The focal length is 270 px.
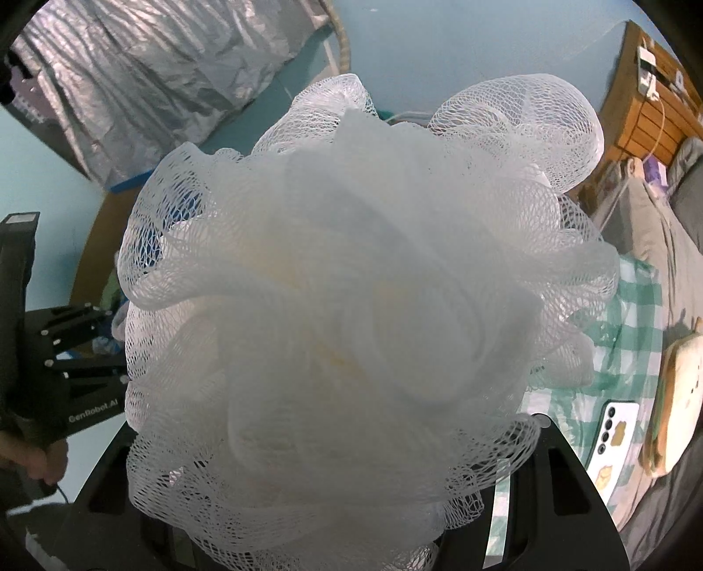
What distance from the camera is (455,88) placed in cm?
82.6

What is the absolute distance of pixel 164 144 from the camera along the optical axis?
1.338ft

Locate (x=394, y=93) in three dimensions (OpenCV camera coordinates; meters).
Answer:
(0.244, -0.851, 0.970)

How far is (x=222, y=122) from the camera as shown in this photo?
0.437m

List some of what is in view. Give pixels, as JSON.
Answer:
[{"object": "toast-shaped cushion", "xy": [677, 404]}, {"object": "big white mesh bath pouf", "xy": [352, 299]}, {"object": "phone", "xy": [615, 439]}]

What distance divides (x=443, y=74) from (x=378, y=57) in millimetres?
268

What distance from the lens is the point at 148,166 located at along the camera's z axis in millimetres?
392

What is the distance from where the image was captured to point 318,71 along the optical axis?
88.4 centimetres

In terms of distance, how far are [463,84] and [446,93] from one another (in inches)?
3.68

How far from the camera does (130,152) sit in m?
0.342

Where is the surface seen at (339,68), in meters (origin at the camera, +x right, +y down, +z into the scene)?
(-0.002, -0.857, 0.822)

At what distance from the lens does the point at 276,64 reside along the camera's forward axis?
0.492m

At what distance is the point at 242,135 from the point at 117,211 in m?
0.475

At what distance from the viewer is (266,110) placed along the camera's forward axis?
719 mm
